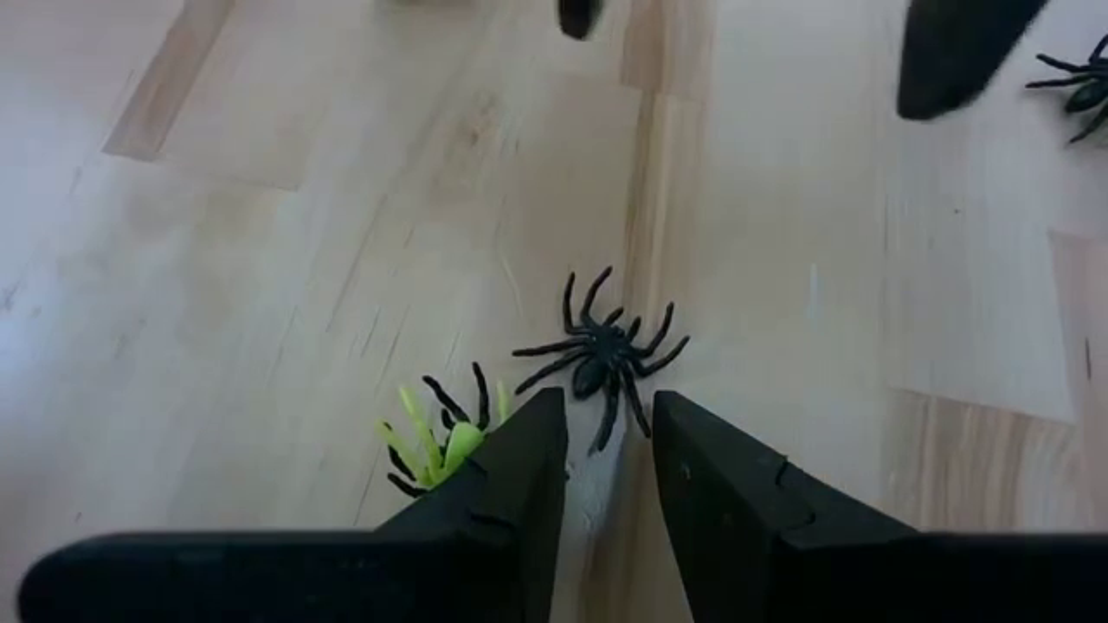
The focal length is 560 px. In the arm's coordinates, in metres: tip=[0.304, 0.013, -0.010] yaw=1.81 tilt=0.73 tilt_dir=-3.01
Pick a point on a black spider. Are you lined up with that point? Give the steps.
Black spider: at (601, 353)
Where the gripper would land if lowered straight down: (610, 415)
Error right in the image ≈ -0.001 m
Error up in the image ≈ 0.012 m
Image right, in the arm's axes = (cos(yaw), sin(yaw)) = (cos(1.81), sin(1.81)) = (-0.237, 0.972)
Image up, in the arm's axes = (-sin(yaw), cos(yaw)) = (-0.972, -0.237)
Move = error right × image right + error up × image up = -0.001 × (-0.237, 0.972) + 0.012 × (-0.972, -0.237) = (-0.011, -0.004) m
Target = tip + move = (0.304, 0.013) + (-0.011, -0.004) = (0.293, 0.009) m
Distance to move = √((-0.011)² + (-0.004)²) = 0.012 m
Lined up (within 0.02 m)? 0.012 < 0.02, so yes
